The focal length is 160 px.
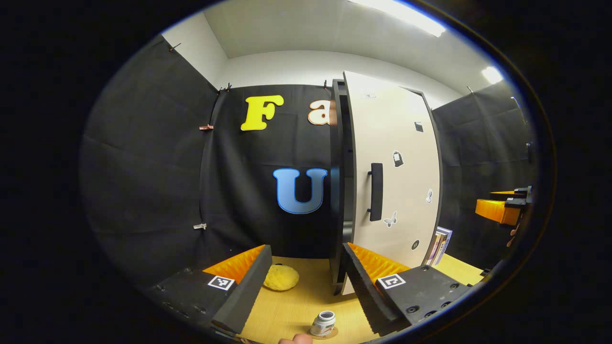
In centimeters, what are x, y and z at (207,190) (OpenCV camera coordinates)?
(-62.9, 12.1, 83.8)

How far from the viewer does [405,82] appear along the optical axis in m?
1.02

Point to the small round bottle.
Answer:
(323, 324)

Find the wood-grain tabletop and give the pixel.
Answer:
(296, 306)

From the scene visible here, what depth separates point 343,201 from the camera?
0.43 meters

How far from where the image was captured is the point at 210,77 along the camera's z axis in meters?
0.88

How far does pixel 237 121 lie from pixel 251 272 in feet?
3.52

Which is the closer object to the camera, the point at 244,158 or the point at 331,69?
the point at 244,158

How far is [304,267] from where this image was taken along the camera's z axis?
743mm

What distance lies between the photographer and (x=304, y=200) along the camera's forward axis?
0.91 metres

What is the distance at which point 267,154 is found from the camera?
92.0cm

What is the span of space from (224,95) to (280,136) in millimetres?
637

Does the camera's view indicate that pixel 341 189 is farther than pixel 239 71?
No

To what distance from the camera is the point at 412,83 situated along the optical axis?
1.01 meters

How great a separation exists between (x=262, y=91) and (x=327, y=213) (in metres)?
1.11

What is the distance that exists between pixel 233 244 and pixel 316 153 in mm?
905

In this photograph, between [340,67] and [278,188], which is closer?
[278,188]

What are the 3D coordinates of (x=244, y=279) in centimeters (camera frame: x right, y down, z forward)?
(-4.2, 8.2, 7.5)

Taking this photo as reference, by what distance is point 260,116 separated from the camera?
0.94 meters
